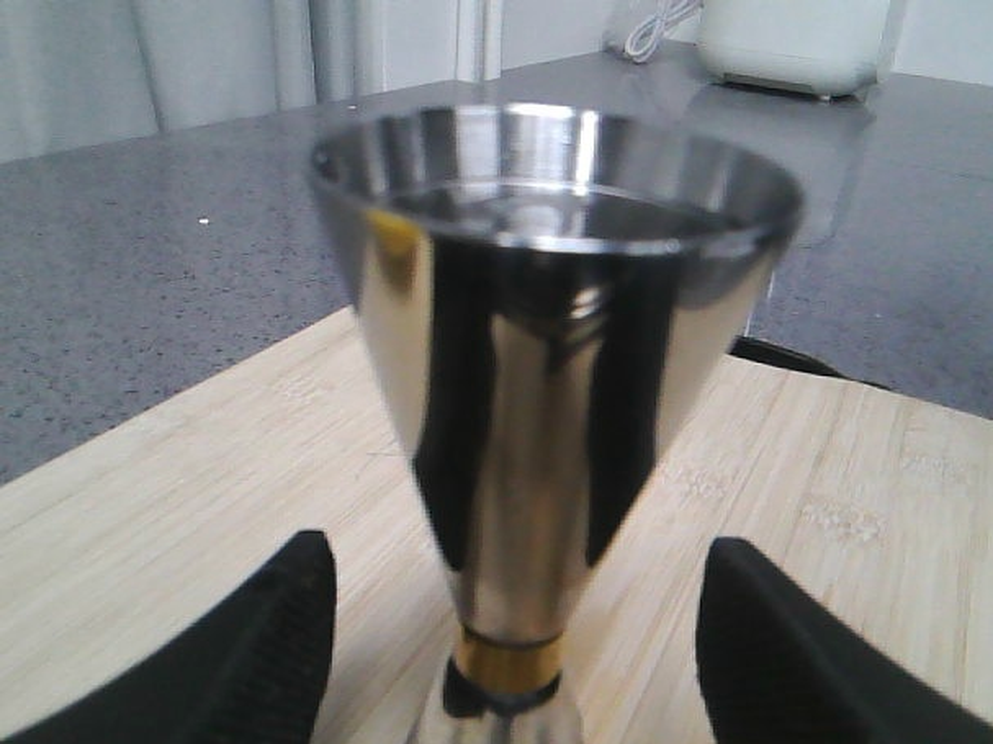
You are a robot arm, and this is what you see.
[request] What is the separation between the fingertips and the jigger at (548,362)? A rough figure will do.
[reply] 6 cm
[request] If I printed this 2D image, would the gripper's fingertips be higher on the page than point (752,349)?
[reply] no
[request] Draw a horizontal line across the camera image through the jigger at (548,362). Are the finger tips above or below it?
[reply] below
